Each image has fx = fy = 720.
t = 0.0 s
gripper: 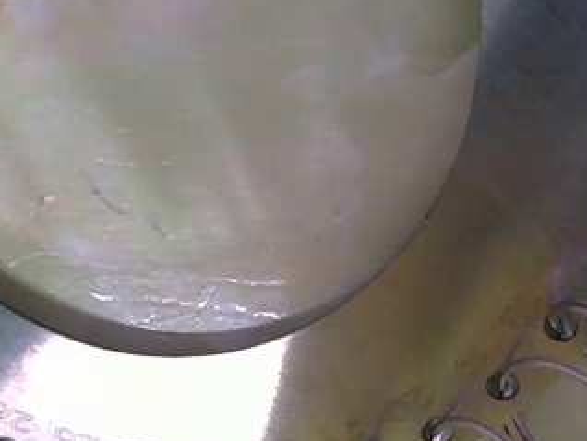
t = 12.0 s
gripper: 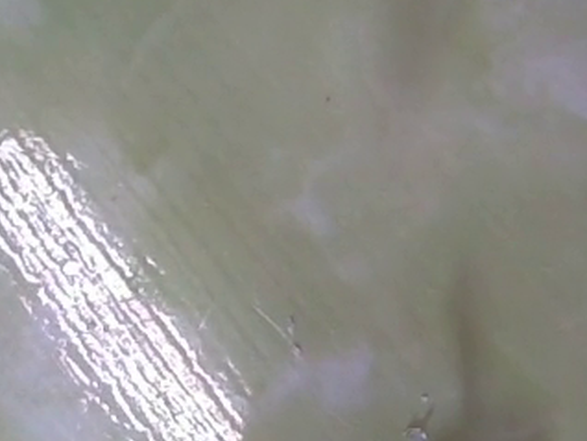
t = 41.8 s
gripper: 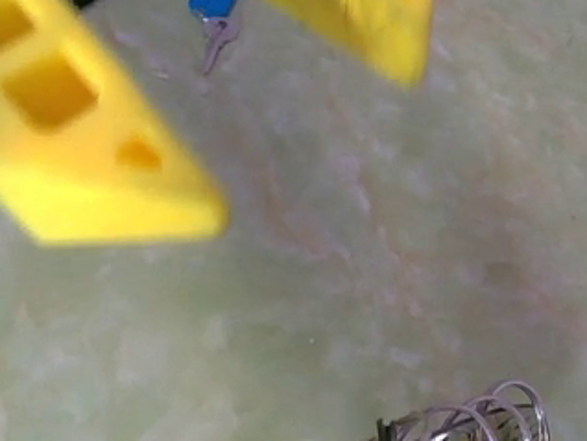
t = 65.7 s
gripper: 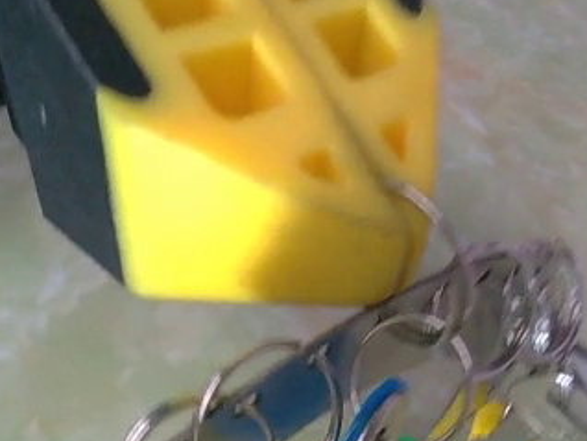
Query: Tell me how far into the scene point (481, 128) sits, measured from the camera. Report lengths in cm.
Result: 38.4 cm.
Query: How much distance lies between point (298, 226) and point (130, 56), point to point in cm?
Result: 2.7 cm.
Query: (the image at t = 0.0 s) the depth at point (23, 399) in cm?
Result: 11.3 cm.
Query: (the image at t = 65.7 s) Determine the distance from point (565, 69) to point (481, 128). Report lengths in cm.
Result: 8.5 cm.
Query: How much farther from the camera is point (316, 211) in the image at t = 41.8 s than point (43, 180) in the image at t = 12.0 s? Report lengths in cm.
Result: 21.9 cm.
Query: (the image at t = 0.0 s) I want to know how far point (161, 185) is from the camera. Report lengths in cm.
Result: 10.1 cm.
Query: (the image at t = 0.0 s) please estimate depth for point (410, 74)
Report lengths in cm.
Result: 9.0 cm.
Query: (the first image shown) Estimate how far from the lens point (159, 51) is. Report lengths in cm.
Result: 9.7 cm.
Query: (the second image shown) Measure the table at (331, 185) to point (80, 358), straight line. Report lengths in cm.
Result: 4.9 cm.
